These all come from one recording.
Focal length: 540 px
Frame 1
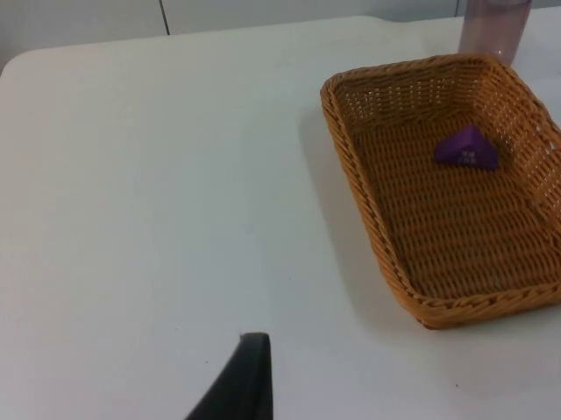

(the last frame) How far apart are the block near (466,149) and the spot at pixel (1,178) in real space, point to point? 49.0 cm.
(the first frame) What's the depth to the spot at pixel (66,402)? 41.7 cm.
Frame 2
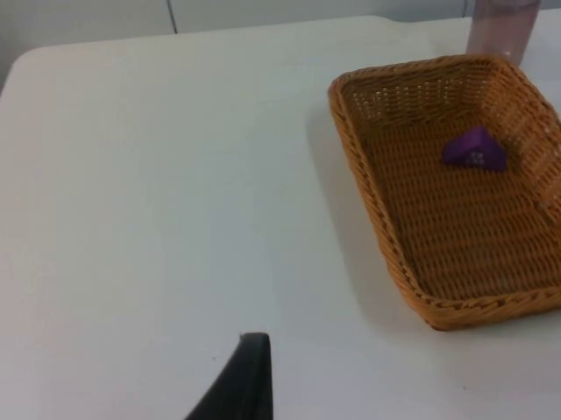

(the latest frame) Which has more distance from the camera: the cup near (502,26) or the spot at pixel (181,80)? The spot at pixel (181,80).
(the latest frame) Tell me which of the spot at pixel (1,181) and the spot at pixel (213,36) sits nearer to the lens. The spot at pixel (1,181).
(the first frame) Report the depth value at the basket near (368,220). 44.5 cm.
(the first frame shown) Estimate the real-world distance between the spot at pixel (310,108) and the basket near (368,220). 23.9 cm.
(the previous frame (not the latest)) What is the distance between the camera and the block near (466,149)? 53.4 cm.
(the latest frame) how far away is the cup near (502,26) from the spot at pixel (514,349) 36.5 cm.
